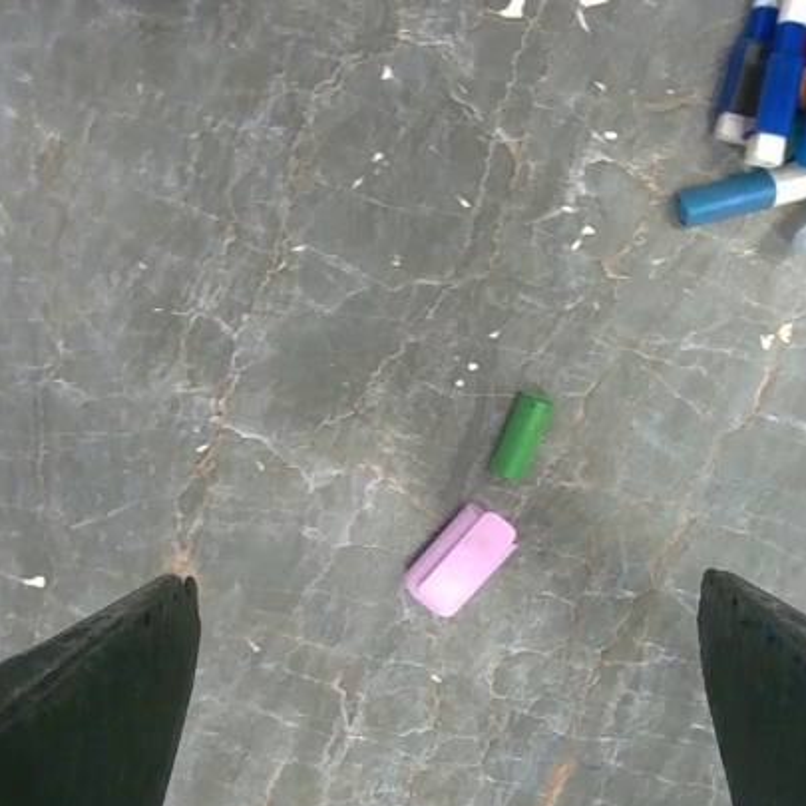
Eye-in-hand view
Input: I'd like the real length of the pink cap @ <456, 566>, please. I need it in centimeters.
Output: roughly 4.3 centimeters
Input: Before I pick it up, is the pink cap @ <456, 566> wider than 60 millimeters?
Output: no
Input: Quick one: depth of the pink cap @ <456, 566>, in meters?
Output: roughly 0.306 meters
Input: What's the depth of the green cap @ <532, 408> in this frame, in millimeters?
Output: roughly 299 millimeters
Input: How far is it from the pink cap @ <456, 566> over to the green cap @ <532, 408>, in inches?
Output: roughly 2.4 inches
